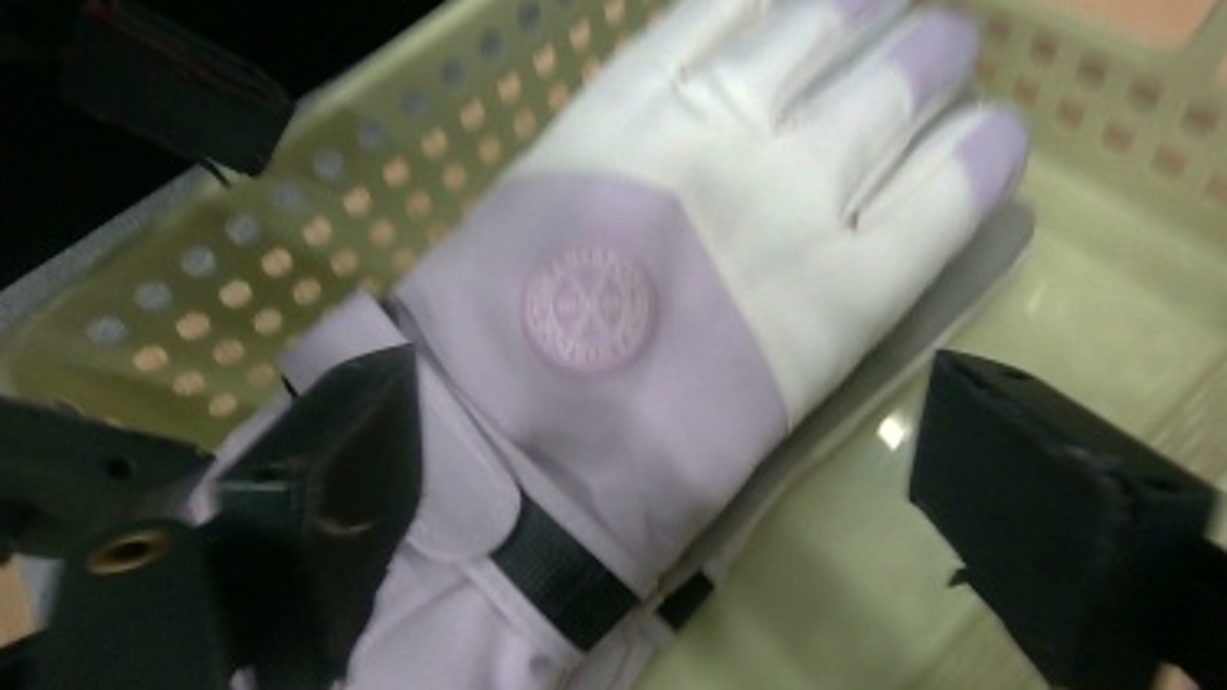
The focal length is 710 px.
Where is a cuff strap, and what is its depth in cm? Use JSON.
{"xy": [561, 580], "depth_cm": 14.3}
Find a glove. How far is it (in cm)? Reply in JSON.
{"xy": [675, 299], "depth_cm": 16.2}
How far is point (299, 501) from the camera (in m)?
0.07
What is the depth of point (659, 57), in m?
0.18
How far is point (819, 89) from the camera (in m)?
0.17
